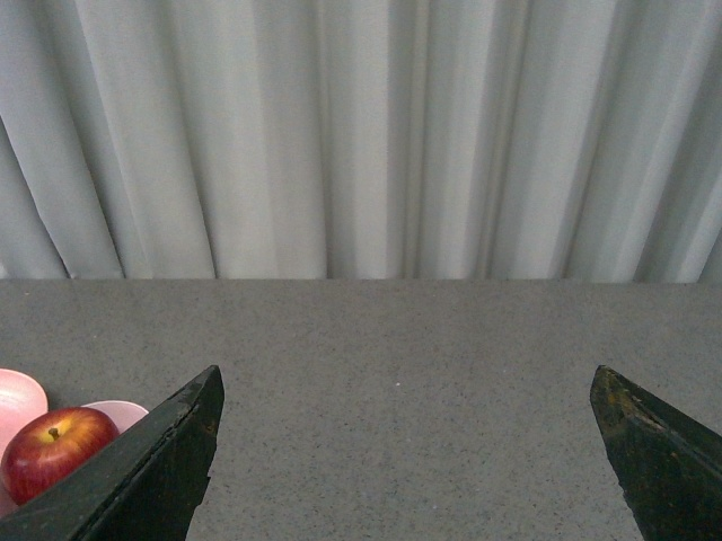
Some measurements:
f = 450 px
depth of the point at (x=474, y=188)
About 25.1 inches.
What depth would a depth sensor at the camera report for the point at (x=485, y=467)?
About 16.1 inches.
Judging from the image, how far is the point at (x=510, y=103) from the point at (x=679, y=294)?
About 14.9 inches.
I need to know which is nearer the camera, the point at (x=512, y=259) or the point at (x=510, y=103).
The point at (x=510, y=103).
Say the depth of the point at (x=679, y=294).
About 25.8 inches.
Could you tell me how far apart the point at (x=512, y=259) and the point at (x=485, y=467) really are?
About 15.6 inches.
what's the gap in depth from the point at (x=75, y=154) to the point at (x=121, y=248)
About 3.7 inches.
